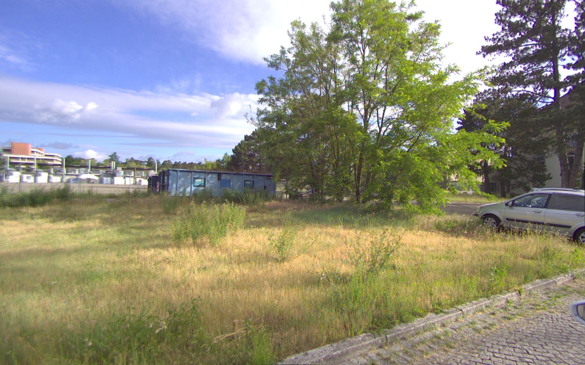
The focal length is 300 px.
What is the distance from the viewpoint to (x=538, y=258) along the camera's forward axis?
5875 mm

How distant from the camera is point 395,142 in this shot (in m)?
10.9

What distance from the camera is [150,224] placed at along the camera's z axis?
897 centimetres

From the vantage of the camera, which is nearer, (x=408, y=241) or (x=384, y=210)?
(x=408, y=241)

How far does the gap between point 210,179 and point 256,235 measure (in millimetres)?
9780

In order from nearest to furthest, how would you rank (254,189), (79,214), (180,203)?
(79,214) < (180,203) < (254,189)

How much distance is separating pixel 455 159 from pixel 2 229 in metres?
14.1

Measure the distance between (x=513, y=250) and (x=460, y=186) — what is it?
14.1 feet

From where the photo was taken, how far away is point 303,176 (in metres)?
17.1

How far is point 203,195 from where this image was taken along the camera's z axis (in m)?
15.9

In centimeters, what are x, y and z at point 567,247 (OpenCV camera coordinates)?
(656, 145, 721)

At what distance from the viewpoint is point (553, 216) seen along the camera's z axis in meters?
8.74

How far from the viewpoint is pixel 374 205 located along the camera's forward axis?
1161 centimetres

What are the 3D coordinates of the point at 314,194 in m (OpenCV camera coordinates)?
(0.99, 0.48, 14.83)

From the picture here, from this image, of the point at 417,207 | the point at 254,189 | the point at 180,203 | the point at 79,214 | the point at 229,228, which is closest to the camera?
the point at 229,228

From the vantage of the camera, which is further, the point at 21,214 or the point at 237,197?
the point at 237,197

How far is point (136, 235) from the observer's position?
7.57m

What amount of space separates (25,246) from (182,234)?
2.99 m

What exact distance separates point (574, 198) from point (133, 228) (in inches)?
494

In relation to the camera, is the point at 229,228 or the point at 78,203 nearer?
the point at 229,228

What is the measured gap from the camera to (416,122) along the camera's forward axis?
1067 cm

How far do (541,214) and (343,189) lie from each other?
8459mm

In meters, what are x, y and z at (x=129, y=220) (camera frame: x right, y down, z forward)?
(-5.00, 1.03, 9.07)
